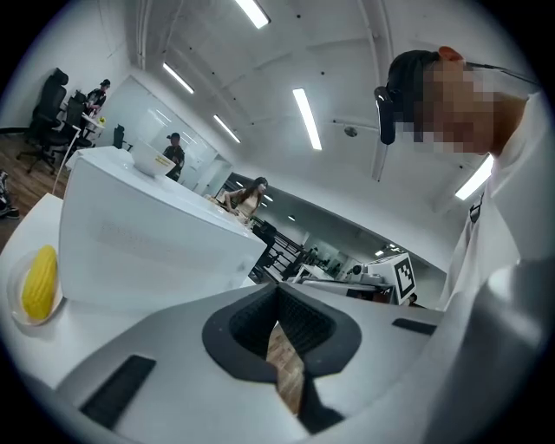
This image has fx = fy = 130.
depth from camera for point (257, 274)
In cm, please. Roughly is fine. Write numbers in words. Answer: two hundred sixty-two centimetres
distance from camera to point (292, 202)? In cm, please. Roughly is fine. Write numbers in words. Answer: four hundred seventy-four centimetres
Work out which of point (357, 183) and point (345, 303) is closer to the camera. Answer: point (345, 303)
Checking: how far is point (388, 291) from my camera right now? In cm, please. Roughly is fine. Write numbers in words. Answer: fourteen centimetres
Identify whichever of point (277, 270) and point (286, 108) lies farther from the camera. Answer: point (277, 270)
